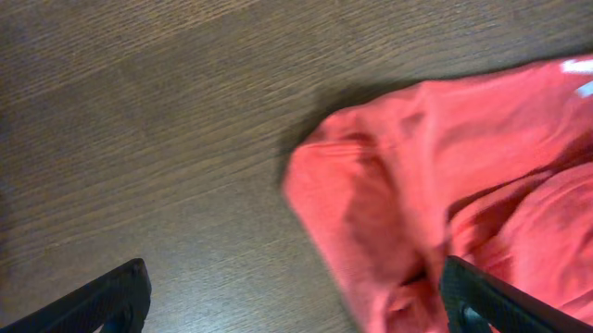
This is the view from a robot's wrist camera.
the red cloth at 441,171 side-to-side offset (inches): right by 4
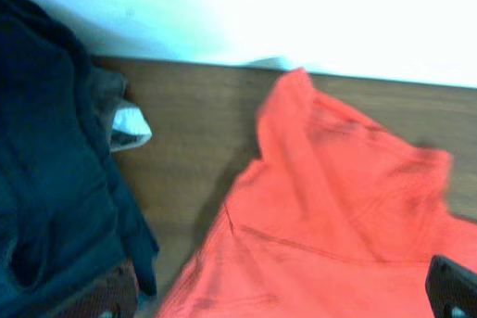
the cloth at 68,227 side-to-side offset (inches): left by 6
